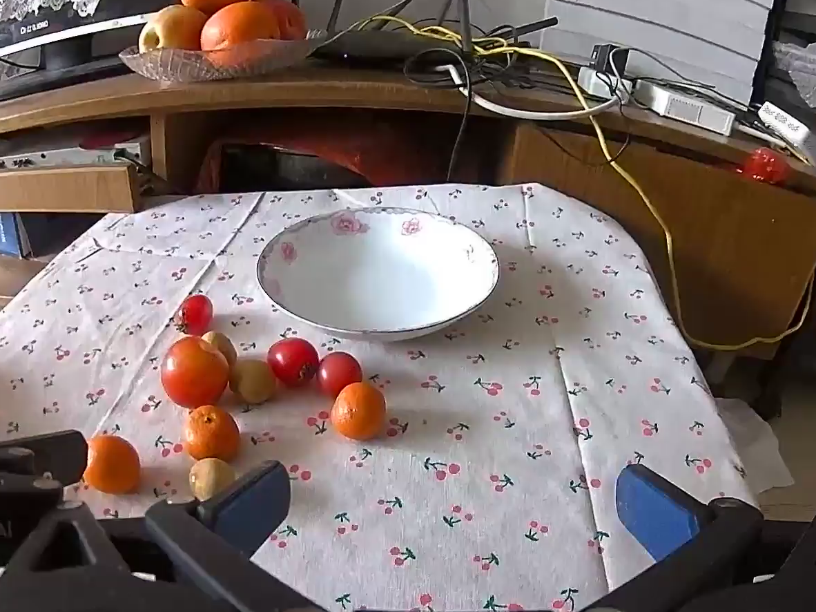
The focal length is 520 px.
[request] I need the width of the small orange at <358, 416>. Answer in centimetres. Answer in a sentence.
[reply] The true width of the small orange at <358, 416> is 3.0 centimetres.
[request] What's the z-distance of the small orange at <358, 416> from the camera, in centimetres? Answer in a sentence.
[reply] The range from the camera to the small orange at <358, 416> is 27.1 centimetres.
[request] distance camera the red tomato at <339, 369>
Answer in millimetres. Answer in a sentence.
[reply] The distance from the camera to the red tomato at <339, 369> is 302 millimetres.
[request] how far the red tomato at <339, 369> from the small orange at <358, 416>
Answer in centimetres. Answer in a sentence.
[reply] The red tomato at <339, 369> and the small orange at <358, 416> sit about 4.3 centimetres from each other.
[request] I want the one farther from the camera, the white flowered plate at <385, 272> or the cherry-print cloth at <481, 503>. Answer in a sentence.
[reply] When the white flowered plate at <385, 272> and the cherry-print cloth at <481, 503> are compared by camera distance, the farther is the white flowered plate.
